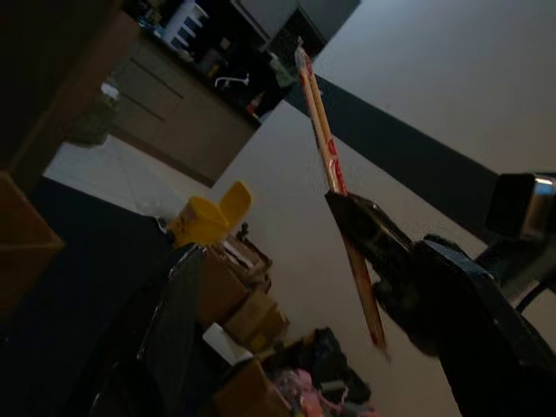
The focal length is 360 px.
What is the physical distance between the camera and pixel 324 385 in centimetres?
101.7

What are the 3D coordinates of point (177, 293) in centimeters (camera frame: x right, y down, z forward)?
(-2.6, 2.1, 8.5)

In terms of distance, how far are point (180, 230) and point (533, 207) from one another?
5.331 ft

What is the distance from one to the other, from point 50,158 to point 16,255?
37.2cm

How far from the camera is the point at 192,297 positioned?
94 mm

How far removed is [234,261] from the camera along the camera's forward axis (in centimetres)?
132.7

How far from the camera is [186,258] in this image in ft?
0.307

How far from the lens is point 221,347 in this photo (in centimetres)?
118.8

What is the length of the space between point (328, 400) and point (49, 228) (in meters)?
0.863

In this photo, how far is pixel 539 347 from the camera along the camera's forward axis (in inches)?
2.54

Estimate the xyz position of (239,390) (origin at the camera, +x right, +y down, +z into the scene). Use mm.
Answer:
(-113, 470, 885)

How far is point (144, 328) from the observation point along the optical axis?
69mm

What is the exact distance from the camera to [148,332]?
6.9cm

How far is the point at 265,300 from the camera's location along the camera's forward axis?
128.7cm

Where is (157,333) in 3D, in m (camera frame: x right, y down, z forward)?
(-0.026, 0.026, 0.071)
